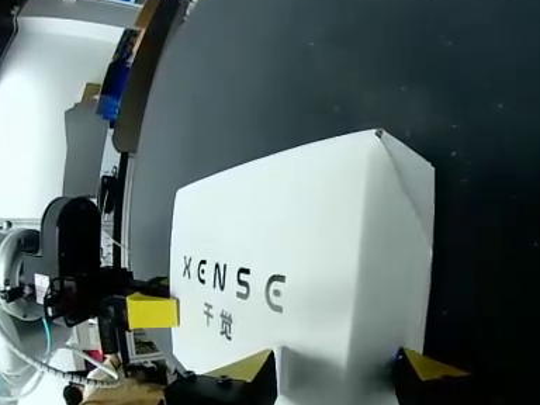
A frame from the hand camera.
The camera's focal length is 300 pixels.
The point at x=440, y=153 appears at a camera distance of 107 millimetres.
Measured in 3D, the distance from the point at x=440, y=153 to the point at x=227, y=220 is 112 millimetres.
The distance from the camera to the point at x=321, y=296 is 99 millimetres.
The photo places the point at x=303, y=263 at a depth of 109 millimetres.
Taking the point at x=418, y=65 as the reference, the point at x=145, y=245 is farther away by 386 millimetres.
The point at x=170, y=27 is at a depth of 1883 millimetres.
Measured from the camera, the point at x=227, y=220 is 162 millimetres away.
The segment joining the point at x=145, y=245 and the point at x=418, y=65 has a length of 506 millimetres.
